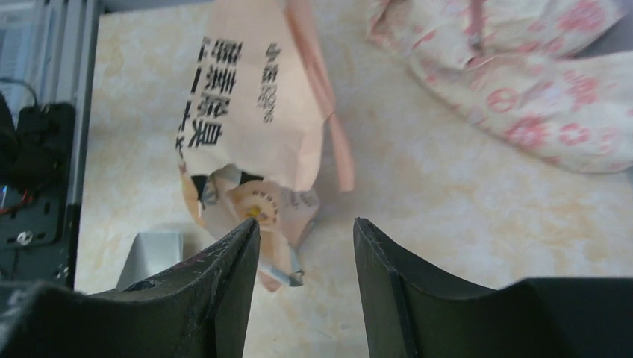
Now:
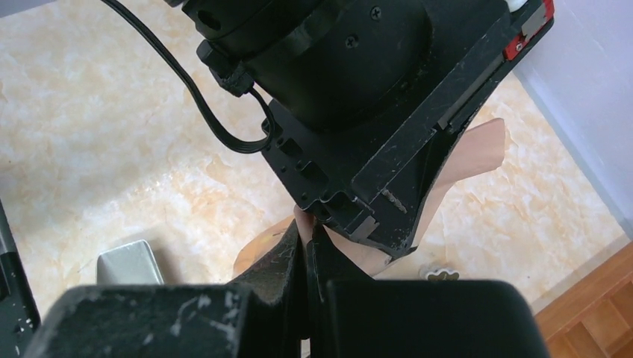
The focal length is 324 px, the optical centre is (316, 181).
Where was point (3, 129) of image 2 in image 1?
[110, 99]
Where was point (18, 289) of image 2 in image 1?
[69, 239]
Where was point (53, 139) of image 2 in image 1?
[142, 117]
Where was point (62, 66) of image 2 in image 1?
[172, 58]
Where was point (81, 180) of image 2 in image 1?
[151, 159]
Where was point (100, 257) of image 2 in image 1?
[138, 235]
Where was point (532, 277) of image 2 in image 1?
out of view
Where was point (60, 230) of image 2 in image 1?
[118, 198]
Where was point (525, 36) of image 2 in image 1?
moved
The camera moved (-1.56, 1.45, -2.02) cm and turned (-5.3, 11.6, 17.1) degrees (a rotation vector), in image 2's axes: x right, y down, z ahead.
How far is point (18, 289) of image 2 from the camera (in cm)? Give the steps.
Same point in image 1: (69, 239)
Lens distortion: small
Without the rotation = (69, 239) rotated by (5.3, -11.6, -17.1) degrees = (-15, 309)
Disparity in x = -15 - 18 = -33 px
Pixels from centre = -15 - 316 = -331 px
Depth = (focal length · move right - pixels from centre · move ahead) / disparity = (324 · (-1.56) - (-331) · (-2.02)) / (-33) = (-505.44 - 668.62) / (-33) = -1174.06 / (-33) = 35.6 cm
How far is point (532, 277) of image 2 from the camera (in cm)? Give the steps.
Same point in image 1: out of view, so can't triangulate
Depth by eye ≈ 41.8 cm
